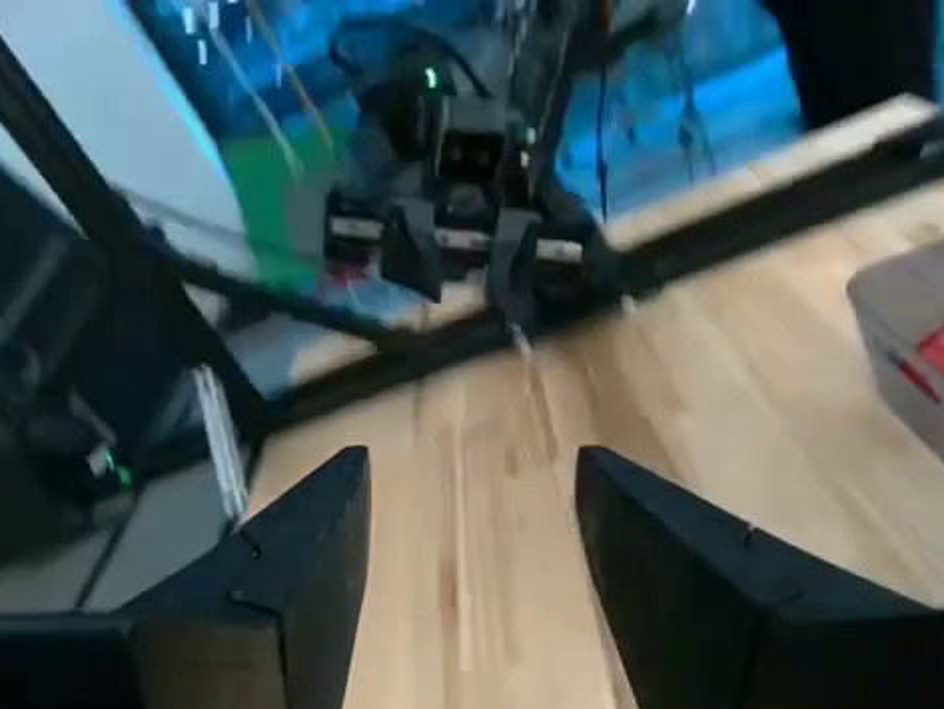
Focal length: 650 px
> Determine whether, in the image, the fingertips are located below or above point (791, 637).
above
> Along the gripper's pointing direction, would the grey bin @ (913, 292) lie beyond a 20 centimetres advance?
yes
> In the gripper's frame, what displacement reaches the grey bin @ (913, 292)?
right 27.9 centimetres, down 4.0 centimetres, forward 27.1 centimetres
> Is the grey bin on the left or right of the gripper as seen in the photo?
right
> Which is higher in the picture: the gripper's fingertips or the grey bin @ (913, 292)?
the grey bin @ (913, 292)
